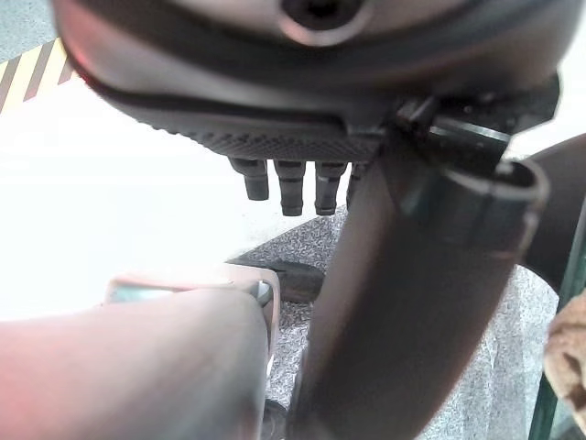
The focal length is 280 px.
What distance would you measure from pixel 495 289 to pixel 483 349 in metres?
0.638

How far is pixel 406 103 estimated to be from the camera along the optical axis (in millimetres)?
48

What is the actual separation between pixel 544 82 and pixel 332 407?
96mm

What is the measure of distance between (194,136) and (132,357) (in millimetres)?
76

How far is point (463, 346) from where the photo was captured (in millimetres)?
71

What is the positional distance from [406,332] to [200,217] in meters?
0.508

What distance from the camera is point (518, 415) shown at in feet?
1.862

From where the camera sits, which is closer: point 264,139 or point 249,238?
point 264,139

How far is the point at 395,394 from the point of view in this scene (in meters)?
0.070

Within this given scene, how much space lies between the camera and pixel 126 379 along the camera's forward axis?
0.271ft

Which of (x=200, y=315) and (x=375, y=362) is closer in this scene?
(x=375, y=362)

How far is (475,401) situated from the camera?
1.809 feet

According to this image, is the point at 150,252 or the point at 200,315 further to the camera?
the point at 150,252

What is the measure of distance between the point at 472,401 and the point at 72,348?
685 mm

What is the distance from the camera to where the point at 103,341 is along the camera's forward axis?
9.5 cm

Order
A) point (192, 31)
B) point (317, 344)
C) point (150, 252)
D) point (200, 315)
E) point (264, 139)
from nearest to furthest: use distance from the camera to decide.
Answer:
point (192, 31) → point (264, 139) → point (317, 344) → point (200, 315) → point (150, 252)

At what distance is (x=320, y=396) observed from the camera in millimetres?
92

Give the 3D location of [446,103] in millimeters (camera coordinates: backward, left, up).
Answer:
(-48, -24, 22)

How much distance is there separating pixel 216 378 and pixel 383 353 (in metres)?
0.073

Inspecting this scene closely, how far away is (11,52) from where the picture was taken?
0.470 metres

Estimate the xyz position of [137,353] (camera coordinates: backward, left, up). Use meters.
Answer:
(-0.095, 0.058, -0.042)

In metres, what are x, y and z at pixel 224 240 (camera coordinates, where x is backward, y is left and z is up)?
(-0.519, 0.154, -0.017)

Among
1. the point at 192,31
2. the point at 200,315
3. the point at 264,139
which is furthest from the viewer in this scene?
the point at 200,315
